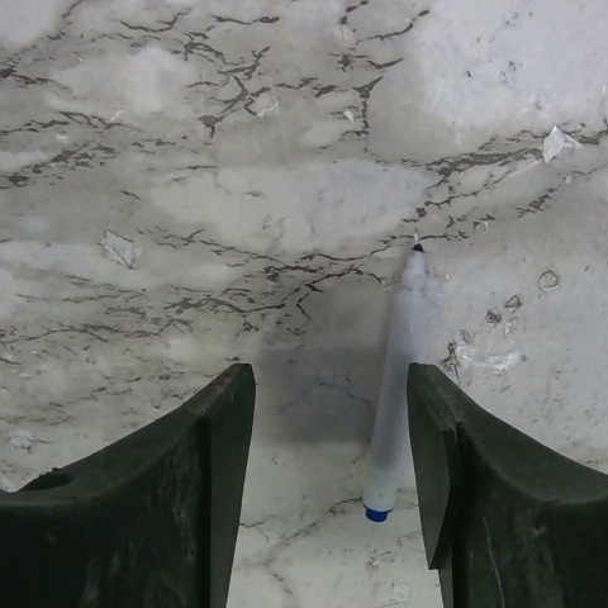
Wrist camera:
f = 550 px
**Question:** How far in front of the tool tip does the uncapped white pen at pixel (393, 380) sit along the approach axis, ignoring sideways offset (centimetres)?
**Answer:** Something like 0.6 centimetres.

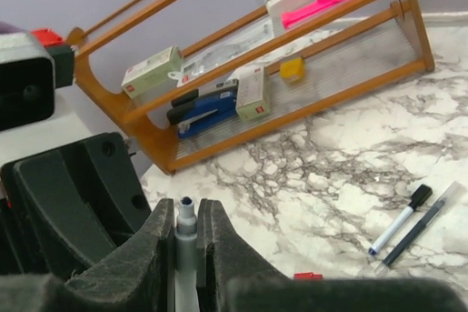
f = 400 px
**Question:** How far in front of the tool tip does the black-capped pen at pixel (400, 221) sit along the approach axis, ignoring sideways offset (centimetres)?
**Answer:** Something like 15.0 centimetres.

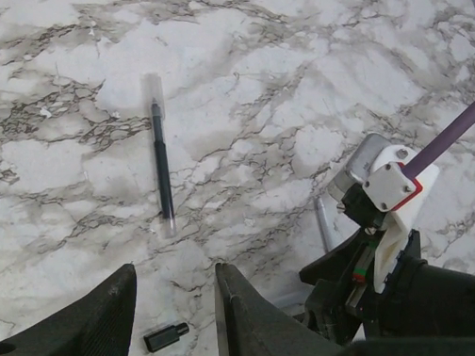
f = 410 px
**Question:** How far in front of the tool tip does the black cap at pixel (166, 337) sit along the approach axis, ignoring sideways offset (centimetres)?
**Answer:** Something like 4.8 centimetres.

